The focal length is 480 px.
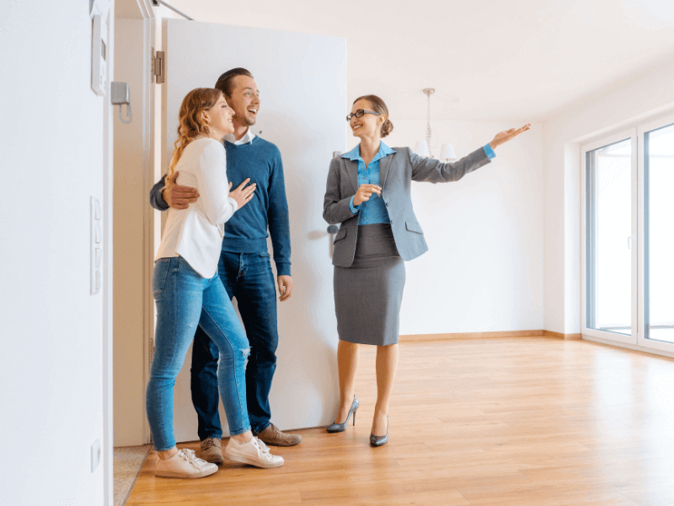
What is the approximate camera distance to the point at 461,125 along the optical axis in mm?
5430

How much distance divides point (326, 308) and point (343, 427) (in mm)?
532

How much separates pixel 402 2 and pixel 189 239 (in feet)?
7.73

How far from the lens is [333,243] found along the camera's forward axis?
219cm

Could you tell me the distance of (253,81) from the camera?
6.23 ft

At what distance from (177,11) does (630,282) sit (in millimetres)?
4506

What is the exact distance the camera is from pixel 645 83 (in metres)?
4.19

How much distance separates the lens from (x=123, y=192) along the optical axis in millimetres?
1965

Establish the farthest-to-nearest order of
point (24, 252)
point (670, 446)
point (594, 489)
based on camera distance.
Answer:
point (670, 446) → point (594, 489) → point (24, 252)

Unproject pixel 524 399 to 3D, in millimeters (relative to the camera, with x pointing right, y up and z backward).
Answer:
(1040, -811, -2664)

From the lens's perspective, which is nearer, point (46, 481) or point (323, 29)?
point (46, 481)

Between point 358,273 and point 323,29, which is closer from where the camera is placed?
point 358,273

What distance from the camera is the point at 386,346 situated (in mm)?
2023

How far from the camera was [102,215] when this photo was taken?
1041 mm

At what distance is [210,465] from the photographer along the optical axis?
1687mm

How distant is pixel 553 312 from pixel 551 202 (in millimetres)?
1233

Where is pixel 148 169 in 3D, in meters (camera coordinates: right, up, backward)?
(-0.78, 0.35, -1.99)

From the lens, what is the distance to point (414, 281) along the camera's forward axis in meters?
5.23

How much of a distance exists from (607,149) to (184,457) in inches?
197

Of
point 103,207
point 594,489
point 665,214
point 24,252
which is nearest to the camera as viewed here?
point 24,252

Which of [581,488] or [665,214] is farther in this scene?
[665,214]

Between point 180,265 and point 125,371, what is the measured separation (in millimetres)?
740

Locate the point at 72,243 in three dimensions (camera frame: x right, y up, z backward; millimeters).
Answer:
(-472, 17, -856)
